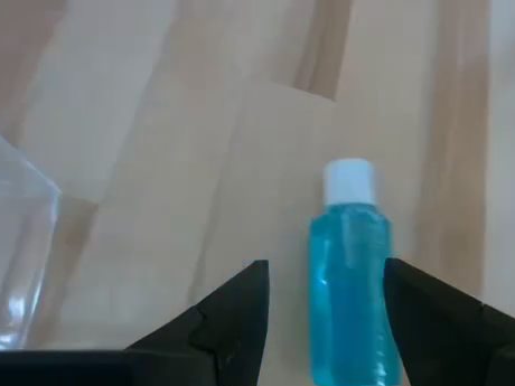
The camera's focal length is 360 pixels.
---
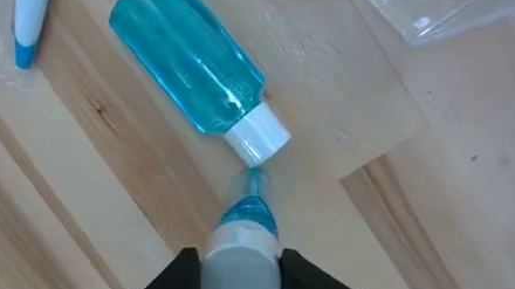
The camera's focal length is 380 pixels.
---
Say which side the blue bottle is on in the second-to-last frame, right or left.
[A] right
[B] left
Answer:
A
